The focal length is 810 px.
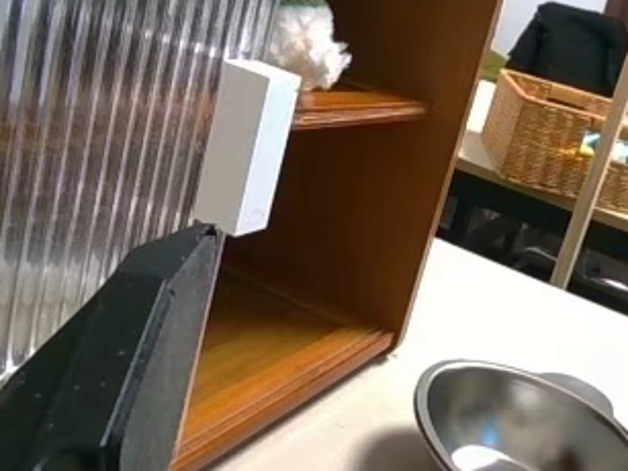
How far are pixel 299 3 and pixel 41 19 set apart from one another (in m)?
0.172

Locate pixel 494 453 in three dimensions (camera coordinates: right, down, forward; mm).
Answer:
(102, 123, 449)

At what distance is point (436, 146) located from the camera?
0.480 m

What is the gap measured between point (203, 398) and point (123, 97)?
0.214 m

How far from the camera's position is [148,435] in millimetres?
83

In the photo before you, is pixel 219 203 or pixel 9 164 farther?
pixel 219 203

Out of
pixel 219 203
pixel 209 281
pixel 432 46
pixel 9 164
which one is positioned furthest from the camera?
pixel 432 46

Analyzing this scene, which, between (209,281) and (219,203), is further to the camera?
(219,203)

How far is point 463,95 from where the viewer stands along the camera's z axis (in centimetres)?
46.1

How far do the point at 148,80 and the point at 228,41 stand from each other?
37 millimetres

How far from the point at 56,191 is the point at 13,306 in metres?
0.035

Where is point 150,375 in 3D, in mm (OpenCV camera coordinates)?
(-16, 14, 81)

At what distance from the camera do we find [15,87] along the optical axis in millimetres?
213

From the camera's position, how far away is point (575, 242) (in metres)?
1.045

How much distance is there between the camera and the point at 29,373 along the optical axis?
3.16 inches

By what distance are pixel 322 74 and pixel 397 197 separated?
157mm

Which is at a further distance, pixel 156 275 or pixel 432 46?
pixel 432 46

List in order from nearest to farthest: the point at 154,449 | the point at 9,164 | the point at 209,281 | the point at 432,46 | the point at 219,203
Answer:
the point at 154,449 < the point at 209,281 < the point at 9,164 < the point at 219,203 < the point at 432,46

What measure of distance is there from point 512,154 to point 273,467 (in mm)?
791

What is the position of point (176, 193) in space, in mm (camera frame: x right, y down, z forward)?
(-46, -15, 282)

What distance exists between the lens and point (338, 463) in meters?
0.425

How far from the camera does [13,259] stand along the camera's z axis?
234 millimetres

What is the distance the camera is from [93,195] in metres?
0.251
